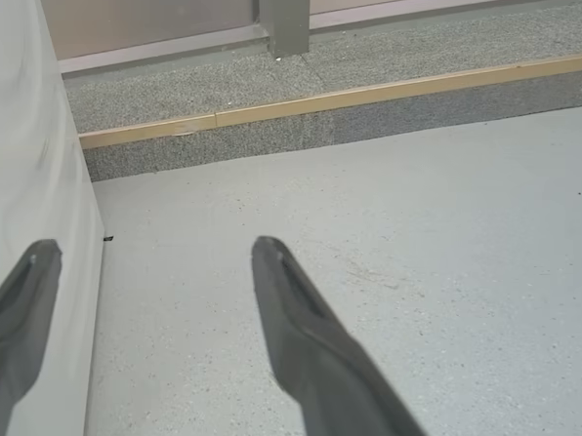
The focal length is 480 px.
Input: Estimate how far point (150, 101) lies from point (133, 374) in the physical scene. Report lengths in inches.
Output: A string stretched from point (133, 374) to point (150, 101) would measure 24.3 inches.
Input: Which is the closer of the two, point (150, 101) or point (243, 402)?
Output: Between point (150, 101) and point (243, 402), the one more in the foreground is point (243, 402).
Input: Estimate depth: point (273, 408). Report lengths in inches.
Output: From the viewpoint of this photo, point (273, 408) is 23.0 inches away.
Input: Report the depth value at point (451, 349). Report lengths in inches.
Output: The z-distance from the camera to point (451, 349) is 26.1 inches.
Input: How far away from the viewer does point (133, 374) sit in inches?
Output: Seen from the camera, point (133, 374) lies at a depth of 23.9 inches.
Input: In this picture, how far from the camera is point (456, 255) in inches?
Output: Looking through the camera, point (456, 255) is about 31.5 inches away.
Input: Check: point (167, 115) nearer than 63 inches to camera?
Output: yes
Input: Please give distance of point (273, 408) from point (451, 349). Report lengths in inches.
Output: Point (451, 349) lies at a distance from point (273, 408) of about 9.1 inches.
